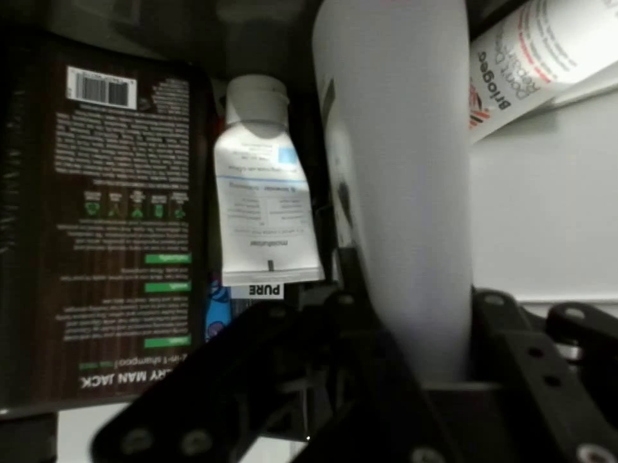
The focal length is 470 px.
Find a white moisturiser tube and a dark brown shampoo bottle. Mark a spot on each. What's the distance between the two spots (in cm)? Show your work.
White moisturiser tube: at (266, 205), depth ≈ 20.9 cm
Dark brown shampoo bottle: at (96, 244), depth ≈ 17.3 cm
Difference in the image plane ≈ 6.2 cm
Depth difference = 20.9 − 17.3 = 3.6 cm
Straight-line distance = √(difference in the image plane² + depth difference²) = √(6.2² + 3.6²) = 7.2 cm
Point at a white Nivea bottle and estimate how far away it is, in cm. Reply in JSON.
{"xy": [404, 161], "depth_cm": 12.1}
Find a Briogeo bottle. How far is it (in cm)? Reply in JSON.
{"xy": [541, 64], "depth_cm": 15.2}
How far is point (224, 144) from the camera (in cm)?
20.2
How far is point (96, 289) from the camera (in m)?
0.17
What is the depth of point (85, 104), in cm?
17.8
